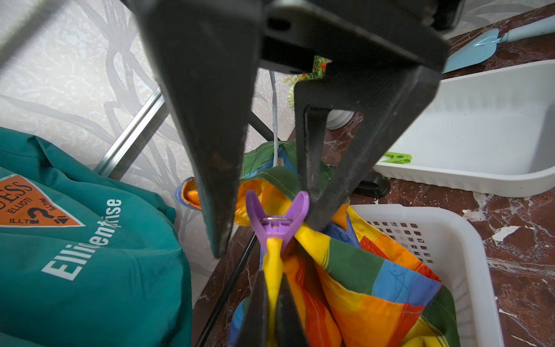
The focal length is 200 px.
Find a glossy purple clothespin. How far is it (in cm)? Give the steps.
Location: (272, 227)
Endpoints: (250, 221), (302, 222)
Apparent size = √((302 − 250)² + (222 − 221)²) = 52 px
Physical size ≈ 2.6 cm
Distance = focal length × physical size ÷ apparent size = 200 × 2.6 ÷ 52 = 10.0 cm
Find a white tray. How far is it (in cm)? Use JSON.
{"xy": [478, 142], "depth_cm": 30.0}
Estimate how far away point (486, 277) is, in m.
0.159
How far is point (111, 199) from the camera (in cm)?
33.3
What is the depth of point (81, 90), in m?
0.442
